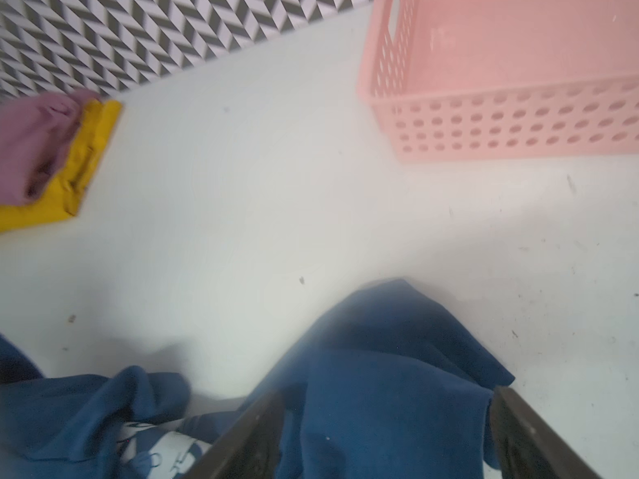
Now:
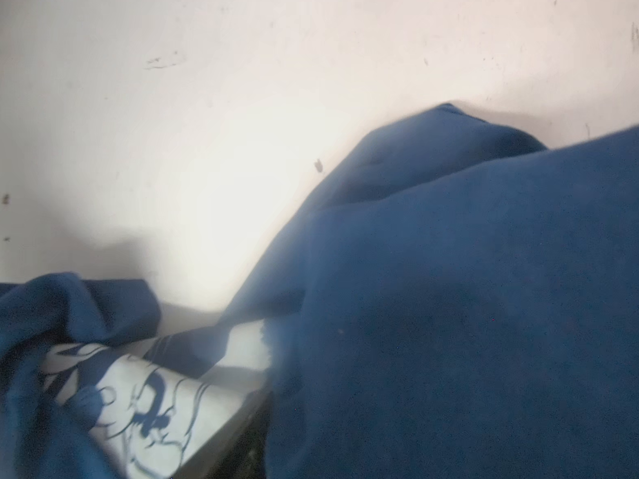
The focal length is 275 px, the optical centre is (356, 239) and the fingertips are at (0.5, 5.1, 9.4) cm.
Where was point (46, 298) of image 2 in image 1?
[127, 384]
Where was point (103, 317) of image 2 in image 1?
[155, 400]
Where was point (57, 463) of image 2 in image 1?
out of view
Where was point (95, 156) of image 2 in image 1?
[148, 286]
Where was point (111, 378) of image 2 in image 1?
[159, 447]
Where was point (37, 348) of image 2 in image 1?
[116, 421]
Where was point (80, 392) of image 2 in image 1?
[138, 456]
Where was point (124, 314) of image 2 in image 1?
[167, 398]
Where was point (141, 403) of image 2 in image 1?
[183, 466]
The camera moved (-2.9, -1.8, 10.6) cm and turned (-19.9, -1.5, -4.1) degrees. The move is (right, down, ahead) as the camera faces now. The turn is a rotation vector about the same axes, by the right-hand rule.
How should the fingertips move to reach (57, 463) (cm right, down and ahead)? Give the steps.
Same point in image 1: out of view, so can't triangulate
Estimated depth ≈ 12.3 cm
Right of the camera ≈ -13.5 cm
Down from the camera ≈ 9.3 cm
Offset = (right, down, depth) − fingertips = (-13.5, 9.3, 12.3) − (0.5, 5.1, 9.4) = (-14.0, 4.2, 2.9) cm
Between the fingers? no
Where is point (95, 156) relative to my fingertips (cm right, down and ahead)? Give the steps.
Same point in image 1: (148, 286)
Lens distortion: small
With the camera's turn undone = (148, 286) rotated by (19.9, 1.5, 4.1) degrees = (158, 175)
Parallax in x = 158 − 95 = 63 px
Pixels from centre = 158 − 356 = -198 px
Depth = (focal length × move right − pixels from centre × move ahead) ÷ parallax = (275 × (-2.9) − (-198) × 10.6) ÷ 63 = (-797.5 − (-2098.8)) ÷ 63 = 1301.3 ÷ 63 = 20.7 cm
Right of the camera ≈ -19.8 cm
Down from the camera ≈ -5.8 cm
Offset = (right, down, depth) − fingertips = (-19.8, -5.8, 20.7) − (0.5, 5.1, 9.4) = (-20.3, -10.9, 11.3) cm
Between the fingers? no
